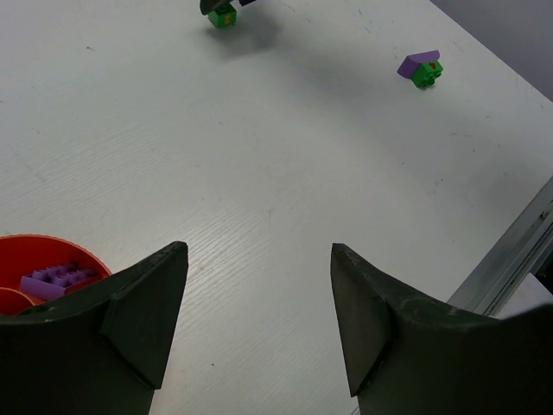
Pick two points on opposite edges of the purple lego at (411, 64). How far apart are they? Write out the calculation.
True span ≈ 6.3 cm
Edges: (398, 73), (434, 50)
Span in pixels = √((434 - 398)² + (73 - 50)²) = 43 px
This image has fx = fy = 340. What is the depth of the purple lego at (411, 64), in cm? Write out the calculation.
Depth = focal length · true span / span in pixels = 340 · 6.3 / 43 = 49.8 cm
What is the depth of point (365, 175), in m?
0.443
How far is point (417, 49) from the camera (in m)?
0.574
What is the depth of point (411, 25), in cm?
59.9
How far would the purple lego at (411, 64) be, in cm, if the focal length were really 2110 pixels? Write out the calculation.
Depth = focal length · true span / span in pixels = 2110 · 6.3 / 43 = 309.1 cm
